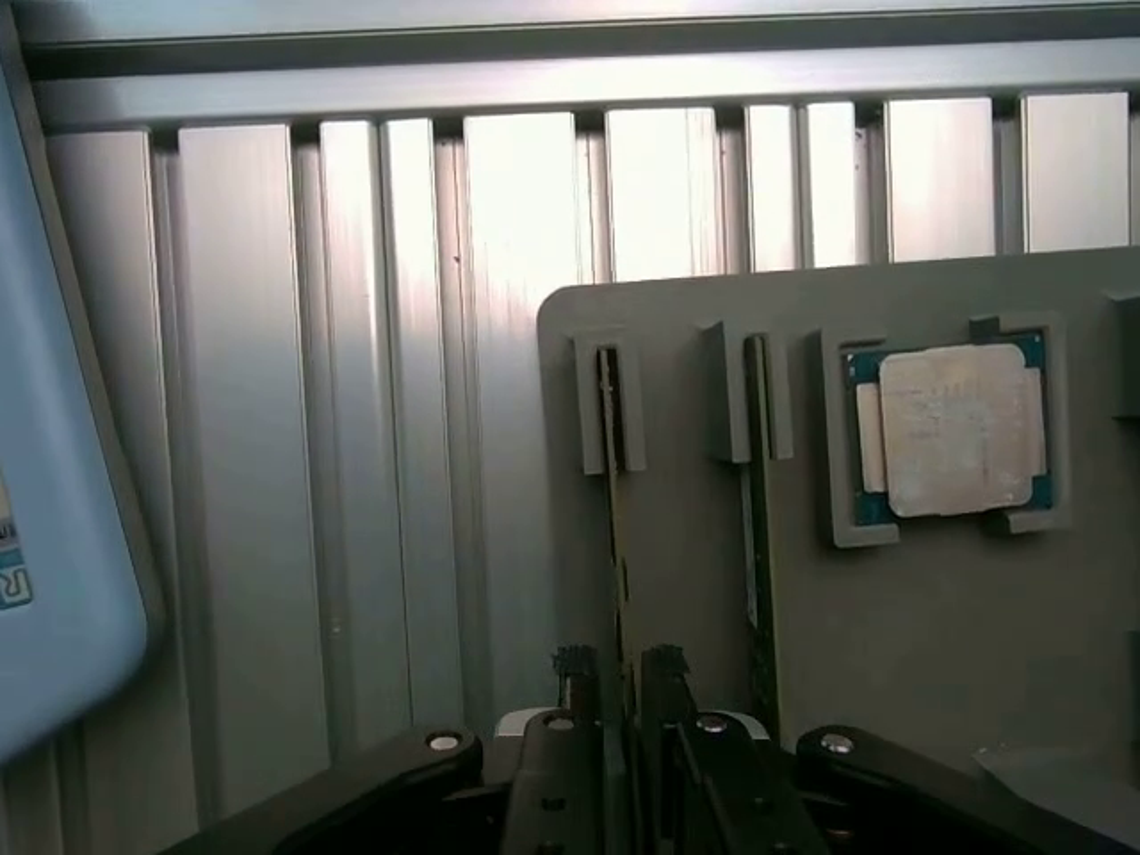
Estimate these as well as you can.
Check whether the width of the square silver processor is under 0.091 m.
=> yes
Give me the range from the camera to the square silver processor. I need it in m.
=> 0.181
what depth is the grey holder at
I need it in m.
=> 0.198
